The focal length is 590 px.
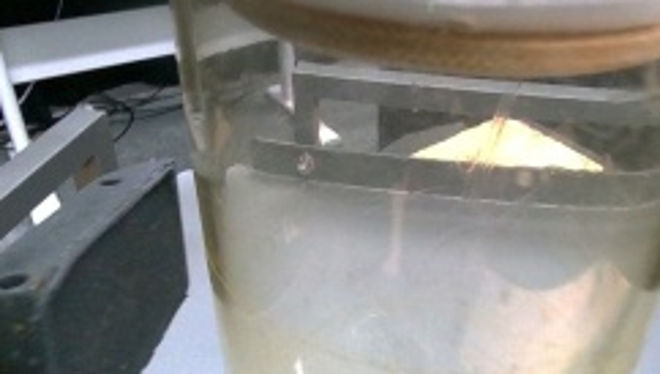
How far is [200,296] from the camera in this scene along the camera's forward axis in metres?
0.228

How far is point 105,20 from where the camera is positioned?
169.2 cm

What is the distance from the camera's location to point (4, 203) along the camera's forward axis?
0.612ft

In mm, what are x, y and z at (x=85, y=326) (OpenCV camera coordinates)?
(-29, 17, 74)

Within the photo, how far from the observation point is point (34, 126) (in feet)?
6.059

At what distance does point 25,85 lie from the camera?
1.786 metres

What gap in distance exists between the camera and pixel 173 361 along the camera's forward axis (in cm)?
20.2

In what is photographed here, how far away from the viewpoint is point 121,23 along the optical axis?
1706 mm

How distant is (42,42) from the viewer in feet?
5.208

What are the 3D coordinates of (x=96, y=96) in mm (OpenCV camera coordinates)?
(-774, -303, 2017)
